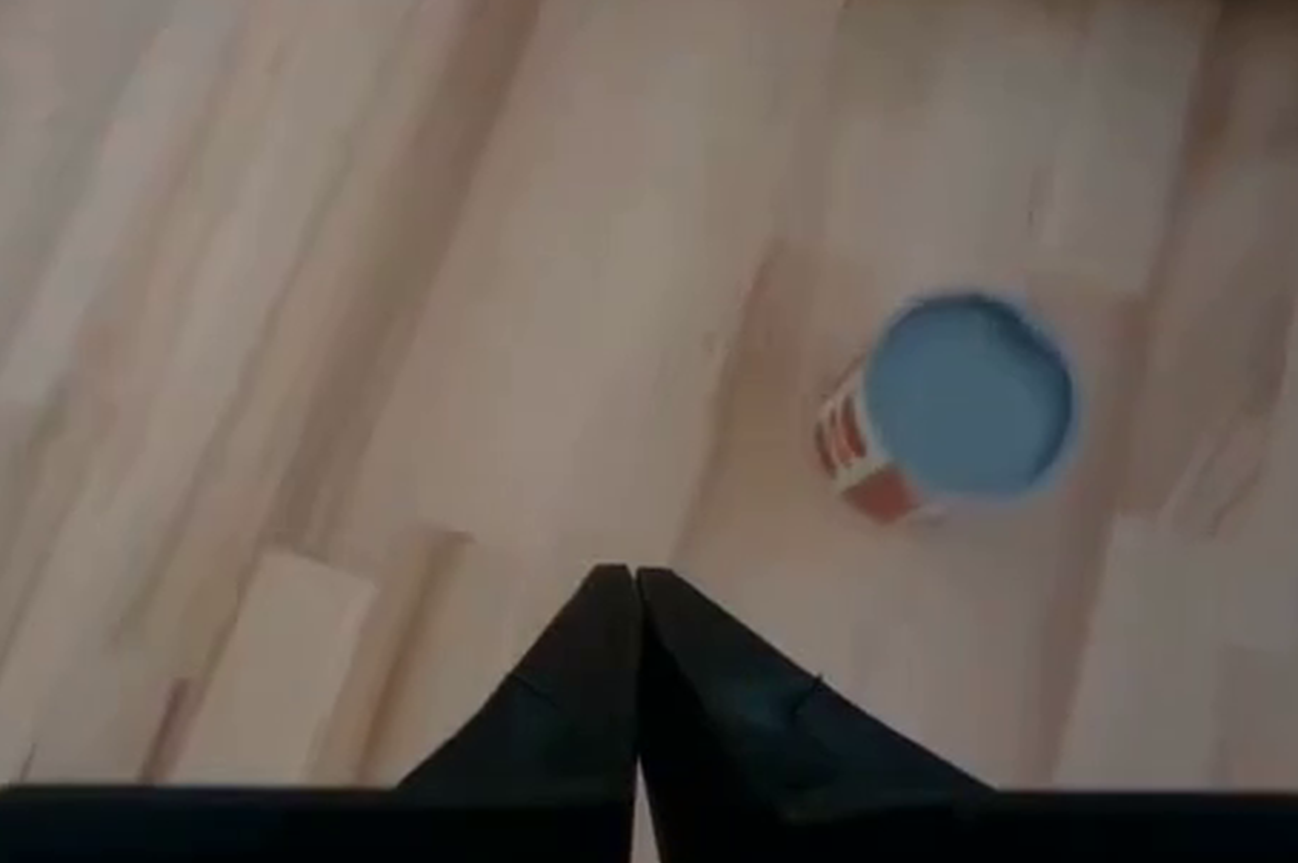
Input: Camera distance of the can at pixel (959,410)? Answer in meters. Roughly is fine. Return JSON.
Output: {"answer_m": 0.27}
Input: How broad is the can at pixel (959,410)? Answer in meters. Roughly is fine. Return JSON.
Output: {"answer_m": 0.08}
